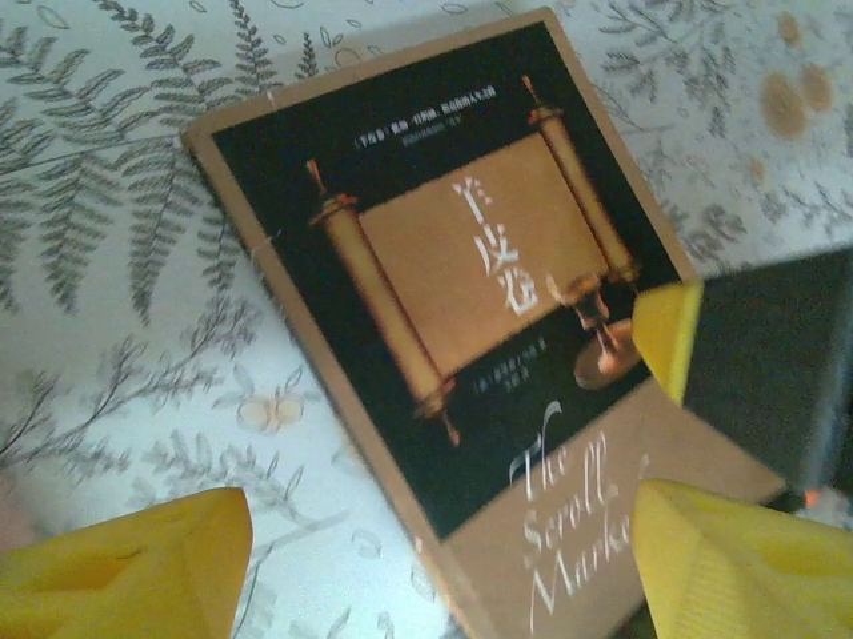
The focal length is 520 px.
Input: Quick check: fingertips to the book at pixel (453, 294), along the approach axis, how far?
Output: 0.088 meters forward.
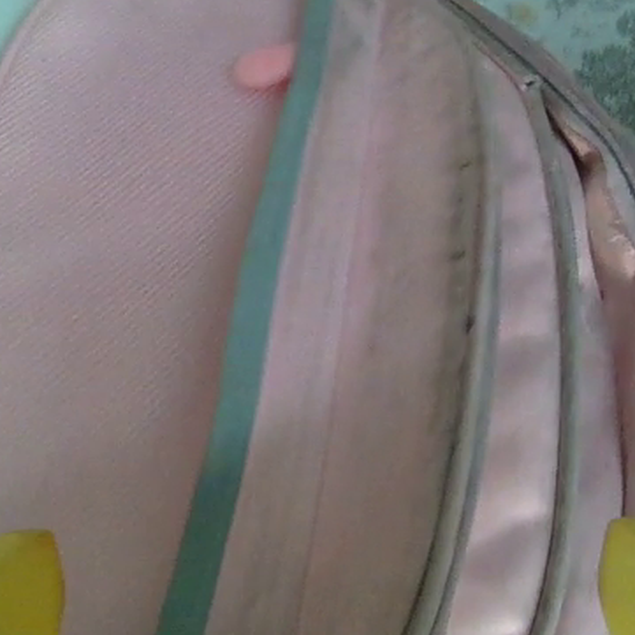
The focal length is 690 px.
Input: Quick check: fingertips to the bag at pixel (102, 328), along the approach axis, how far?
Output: 0.082 meters forward.
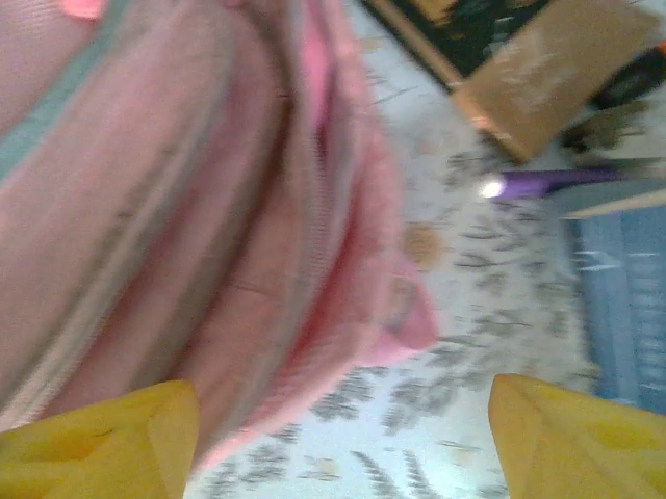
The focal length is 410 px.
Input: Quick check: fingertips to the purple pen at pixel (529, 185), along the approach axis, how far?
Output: 0.171 meters forward.
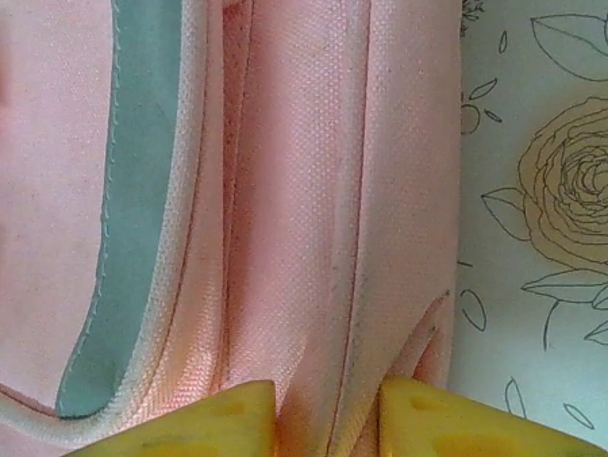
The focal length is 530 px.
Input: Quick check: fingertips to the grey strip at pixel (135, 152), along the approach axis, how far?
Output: 0.030 meters forward.
